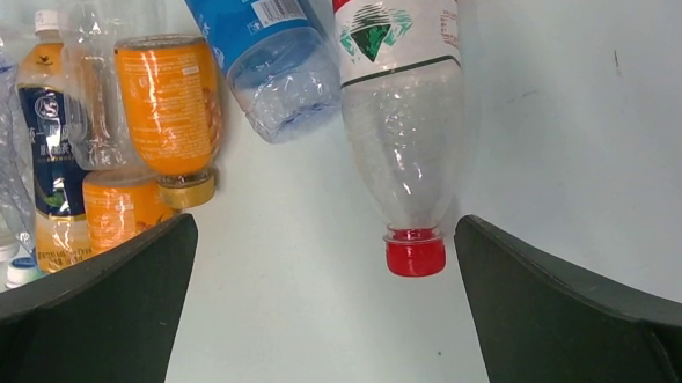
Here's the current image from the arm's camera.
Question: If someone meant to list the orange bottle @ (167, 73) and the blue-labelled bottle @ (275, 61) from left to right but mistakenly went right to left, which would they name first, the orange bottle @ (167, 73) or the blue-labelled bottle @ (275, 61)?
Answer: the blue-labelled bottle

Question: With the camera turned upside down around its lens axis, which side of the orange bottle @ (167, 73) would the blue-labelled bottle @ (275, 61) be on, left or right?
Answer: left

